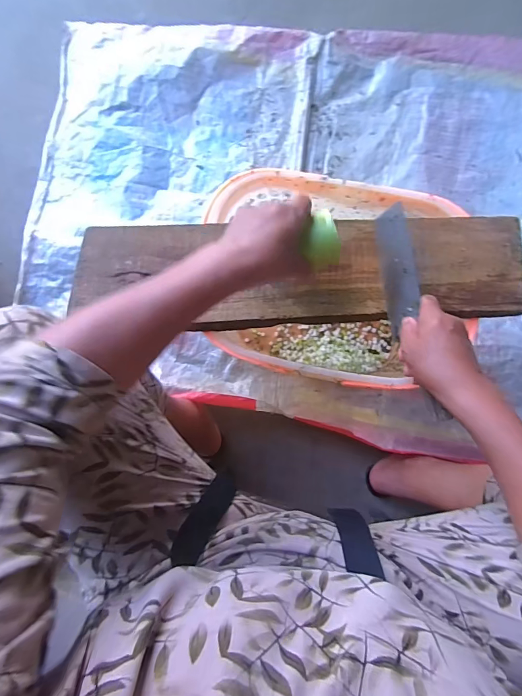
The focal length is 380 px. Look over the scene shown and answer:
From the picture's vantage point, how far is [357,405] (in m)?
0.722

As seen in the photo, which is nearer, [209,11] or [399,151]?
[399,151]

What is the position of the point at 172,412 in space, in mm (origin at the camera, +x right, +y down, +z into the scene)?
(-148, 108, 637)

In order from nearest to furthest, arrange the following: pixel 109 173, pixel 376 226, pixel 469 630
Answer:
pixel 469 630
pixel 376 226
pixel 109 173

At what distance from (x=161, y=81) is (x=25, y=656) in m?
0.984

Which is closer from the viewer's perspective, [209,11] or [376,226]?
[376,226]

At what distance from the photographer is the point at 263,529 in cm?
36.9

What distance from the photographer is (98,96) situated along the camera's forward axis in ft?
2.754

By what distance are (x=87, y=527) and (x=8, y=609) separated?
185 mm

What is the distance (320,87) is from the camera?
0.841 m

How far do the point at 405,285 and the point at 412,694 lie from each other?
0.392 meters

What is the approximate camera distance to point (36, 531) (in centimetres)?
21.0

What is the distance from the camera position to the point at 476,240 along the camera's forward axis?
533mm

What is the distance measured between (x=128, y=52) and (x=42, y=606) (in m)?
1.028

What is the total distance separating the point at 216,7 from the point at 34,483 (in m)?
1.099

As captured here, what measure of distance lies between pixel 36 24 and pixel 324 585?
124.2 cm

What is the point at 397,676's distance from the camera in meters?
0.207

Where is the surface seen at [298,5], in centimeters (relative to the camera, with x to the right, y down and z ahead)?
(8.7, -79.1, 89.9)

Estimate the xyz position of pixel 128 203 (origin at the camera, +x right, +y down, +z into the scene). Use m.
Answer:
(-0.279, -0.304, 0.811)

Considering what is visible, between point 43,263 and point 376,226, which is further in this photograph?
point 43,263

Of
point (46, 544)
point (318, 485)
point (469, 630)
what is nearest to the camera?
point (46, 544)

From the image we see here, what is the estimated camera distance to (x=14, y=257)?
0.833 meters

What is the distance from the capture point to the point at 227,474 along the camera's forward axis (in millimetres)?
725
